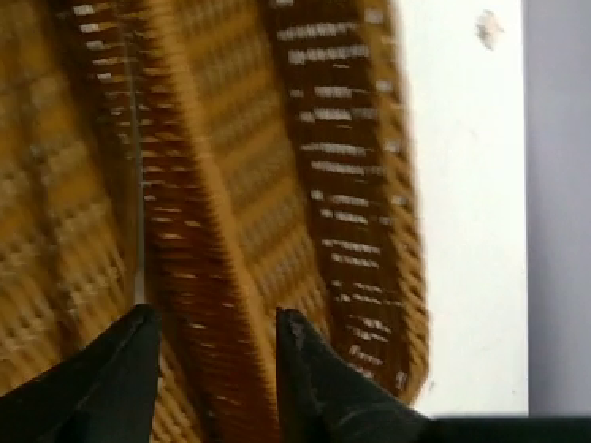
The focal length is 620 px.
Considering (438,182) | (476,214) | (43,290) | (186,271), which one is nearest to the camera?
(43,290)

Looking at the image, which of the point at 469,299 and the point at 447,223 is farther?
the point at 469,299

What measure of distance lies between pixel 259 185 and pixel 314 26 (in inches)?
2.93

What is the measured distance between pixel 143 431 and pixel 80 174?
117mm

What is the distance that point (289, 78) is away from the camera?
28.2 cm

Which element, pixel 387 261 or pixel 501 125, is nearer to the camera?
pixel 387 261

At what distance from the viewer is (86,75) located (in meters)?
0.212

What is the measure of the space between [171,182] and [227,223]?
2.5 centimetres

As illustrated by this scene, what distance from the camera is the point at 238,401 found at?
0.263m

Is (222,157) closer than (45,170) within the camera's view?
No

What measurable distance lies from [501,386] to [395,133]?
0.422 meters

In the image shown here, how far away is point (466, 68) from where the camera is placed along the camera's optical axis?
433 millimetres

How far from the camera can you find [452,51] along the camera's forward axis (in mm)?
415

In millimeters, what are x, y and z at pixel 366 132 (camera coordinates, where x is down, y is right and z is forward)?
(-38, 30, 273)

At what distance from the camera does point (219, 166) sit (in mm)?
269

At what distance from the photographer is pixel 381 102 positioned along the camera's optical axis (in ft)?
0.858

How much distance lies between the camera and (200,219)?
214mm

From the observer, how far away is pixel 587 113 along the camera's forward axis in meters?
0.496

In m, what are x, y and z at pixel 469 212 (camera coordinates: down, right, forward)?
(-0.006, 0.129, 0.480)

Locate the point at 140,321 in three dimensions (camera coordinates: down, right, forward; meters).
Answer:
(0.021, -0.033, 0.128)

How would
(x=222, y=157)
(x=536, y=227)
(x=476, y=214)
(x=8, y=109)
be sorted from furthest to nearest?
(x=536, y=227) > (x=476, y=214) > (x=222, y=157) > (x=8, y=109)

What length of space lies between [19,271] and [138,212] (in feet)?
0.164

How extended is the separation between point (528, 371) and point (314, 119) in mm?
482
